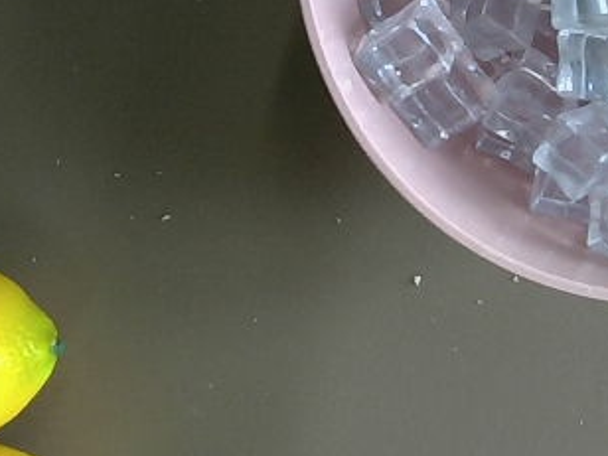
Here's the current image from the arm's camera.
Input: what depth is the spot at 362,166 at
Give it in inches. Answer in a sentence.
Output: The spot at 362,166 appears at a camera distance of 13.7 in.
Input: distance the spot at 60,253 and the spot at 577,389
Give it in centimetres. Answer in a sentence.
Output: The 3D distance between the spot at 60,253 and the spot at 577,389 comes to 20.8 cm.
